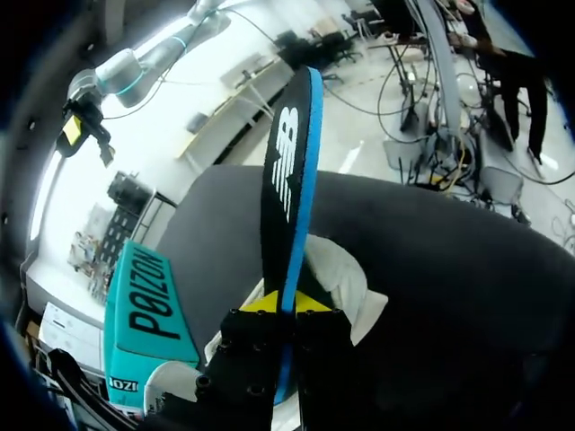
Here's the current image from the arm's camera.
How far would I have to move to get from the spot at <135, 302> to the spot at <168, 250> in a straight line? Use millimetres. They're about 336 millimetres apart.
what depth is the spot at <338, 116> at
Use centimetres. It's roughly 177.0 centimetres from the lens.
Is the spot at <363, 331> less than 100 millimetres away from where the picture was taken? no
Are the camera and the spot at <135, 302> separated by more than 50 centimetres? no
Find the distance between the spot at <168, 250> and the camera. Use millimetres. I'd say 557 millimetres.
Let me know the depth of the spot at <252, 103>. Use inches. Around 100.2 inches.
